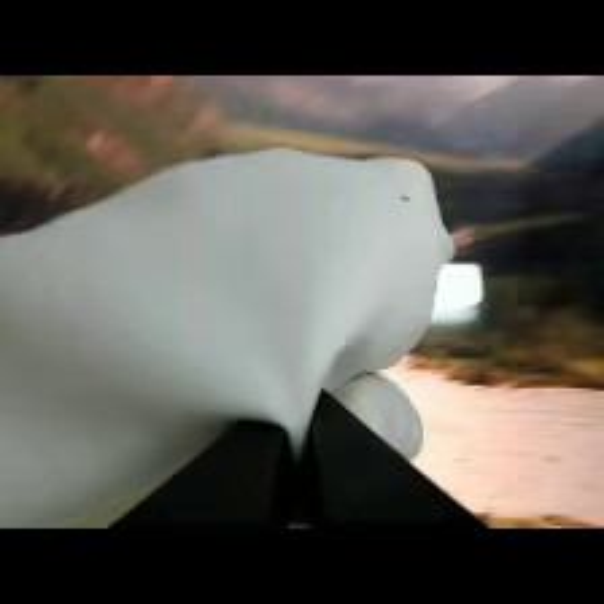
How far does the surface at (x=443, y=306) lie from the point of view of this shot? approx. 20.5 inches
Give me the depth of the surface at (x=510, y=249). approx. 21.5 inches
i need the depth for the surface at (x=599, y=190) approx. 22.8 inches
does the surface at (x=17, y=103) exceed 29 inches in distance from the camera
Reply YES or NO. NO
Looking at this photo, what's the depth of the surface at (x=130, y=136)? approx. 20.4 inches
Check whether the distance from the camera to the surface at (x=589, y=297) exceeds 32 inches. Reply YES or NO. NO
